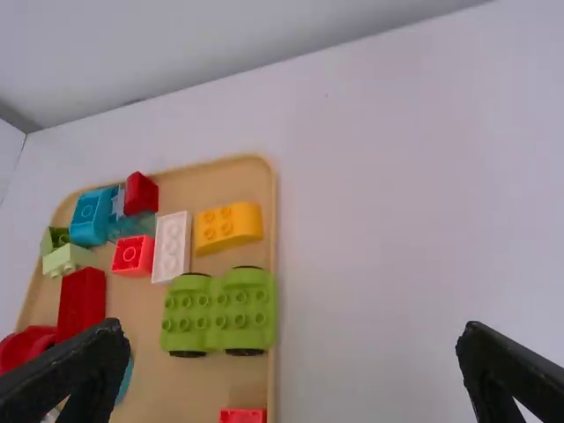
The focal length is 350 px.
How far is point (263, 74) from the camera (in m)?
0.385
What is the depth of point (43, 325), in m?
0.316
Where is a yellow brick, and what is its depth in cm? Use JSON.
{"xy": [233, 225], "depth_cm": 28.7}
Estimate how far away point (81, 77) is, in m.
0.437
